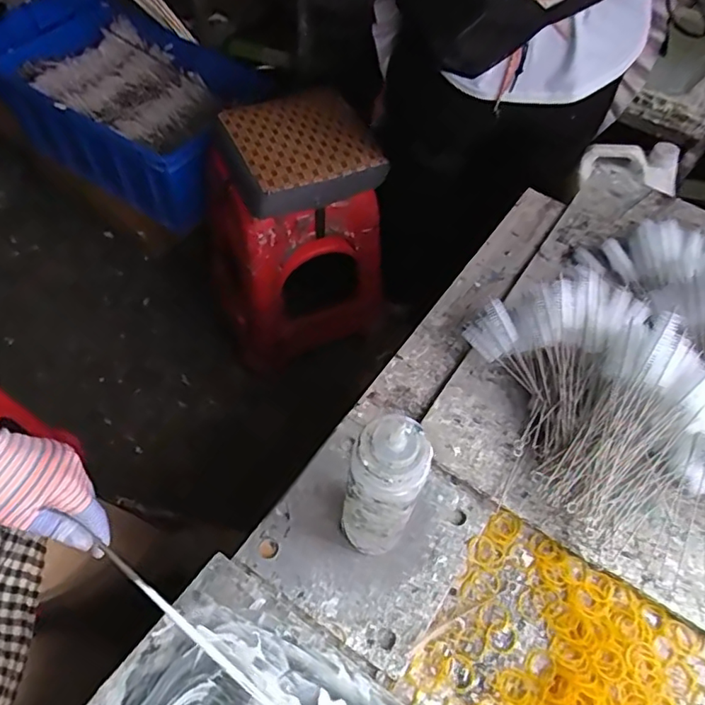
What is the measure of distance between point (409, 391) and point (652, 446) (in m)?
0.256

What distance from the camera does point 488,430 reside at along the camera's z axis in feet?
2.045

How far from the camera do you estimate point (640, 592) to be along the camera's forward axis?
53.8 cm

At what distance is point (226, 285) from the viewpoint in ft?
4.691

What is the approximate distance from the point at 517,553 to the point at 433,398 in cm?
18.6

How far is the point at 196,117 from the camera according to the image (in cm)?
139.0

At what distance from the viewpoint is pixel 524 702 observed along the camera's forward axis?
1.627ft

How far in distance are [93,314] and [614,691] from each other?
1431 millimetres

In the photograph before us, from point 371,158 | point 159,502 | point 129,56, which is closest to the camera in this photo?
point 371,158

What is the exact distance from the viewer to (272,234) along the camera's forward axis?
1093 millimetres

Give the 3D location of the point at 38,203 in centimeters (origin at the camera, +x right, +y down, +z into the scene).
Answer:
(-90.0, -42.7, 162.1)

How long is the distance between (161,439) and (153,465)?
2.62 inches

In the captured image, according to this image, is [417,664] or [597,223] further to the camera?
[597,223]

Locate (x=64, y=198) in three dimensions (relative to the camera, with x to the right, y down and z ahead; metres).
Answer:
(-0.832, -0.444, 1.632)

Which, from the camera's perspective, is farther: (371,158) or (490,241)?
(371,158)

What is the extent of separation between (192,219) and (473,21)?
2.580 feet

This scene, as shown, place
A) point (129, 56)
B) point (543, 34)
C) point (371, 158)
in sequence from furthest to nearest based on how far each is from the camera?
point (129, 56), point (371, 158), point (543, 34)

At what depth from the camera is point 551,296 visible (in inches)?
22.97

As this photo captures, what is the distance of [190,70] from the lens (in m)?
1.380

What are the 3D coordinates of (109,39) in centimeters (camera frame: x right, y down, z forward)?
(-58.4, -75.2, 135.8)

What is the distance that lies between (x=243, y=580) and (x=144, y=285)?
3.892 ft

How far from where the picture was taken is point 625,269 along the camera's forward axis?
2.300 feet
